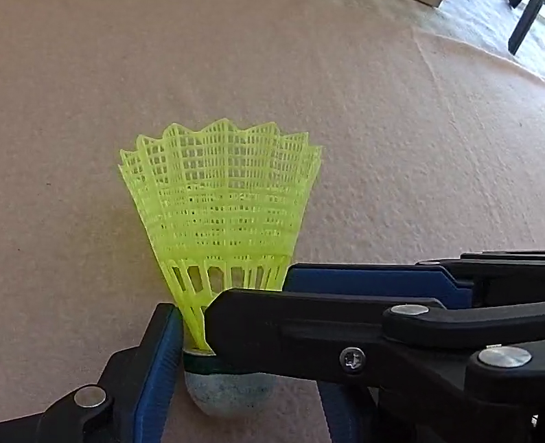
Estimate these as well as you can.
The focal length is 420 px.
Question: So which is further, the surface at 36,154 or the surface at 482,231?
Answer: the surface at 482,231

Question: Is the surface at 85,308 more than 5.8 centimetres from where the picture was taken?
Answer: yes

Question: I'm checking: the surface at 185,197 further than 4 centimetres from the camera?
Answer: yes

